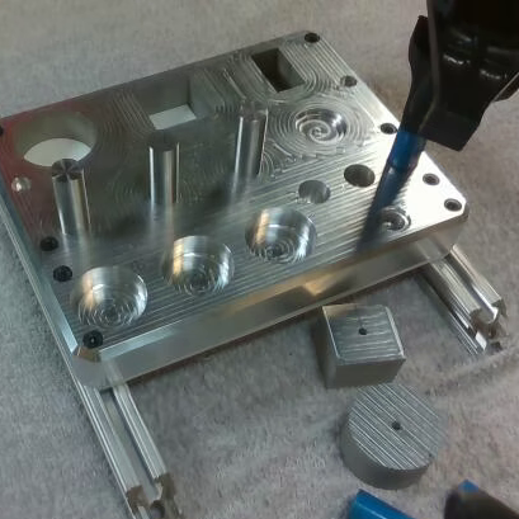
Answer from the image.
In the camera's frame, what displacement brings the square block at pixel (358, 345) to where the round ribbed metal disc at pixel (392, 437) is? Give left/right, up/down and forward/back.

0 in right; 2 in down; 1 in back.

Compared with 3 in, is the round ribbed metal disc narrower? Yes or no?

Yes.

